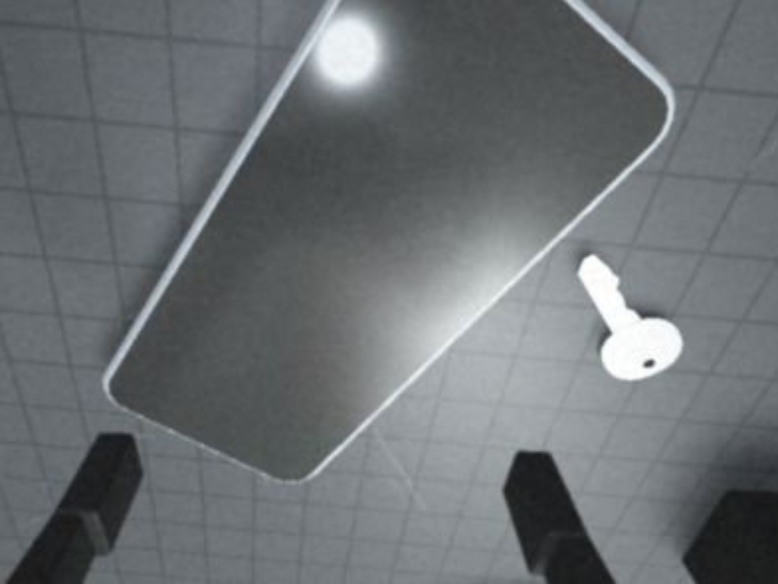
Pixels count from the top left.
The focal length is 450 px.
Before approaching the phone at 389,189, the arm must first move 1.4 cm right and 4.8 cm up.
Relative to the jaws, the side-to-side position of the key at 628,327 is 8.1 cm right.
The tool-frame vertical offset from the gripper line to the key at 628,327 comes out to 0.8 cm up.
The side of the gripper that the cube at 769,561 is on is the right.
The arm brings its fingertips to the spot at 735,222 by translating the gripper 10.0 cm right, 3.8 cm up and 4.1 cm forward.
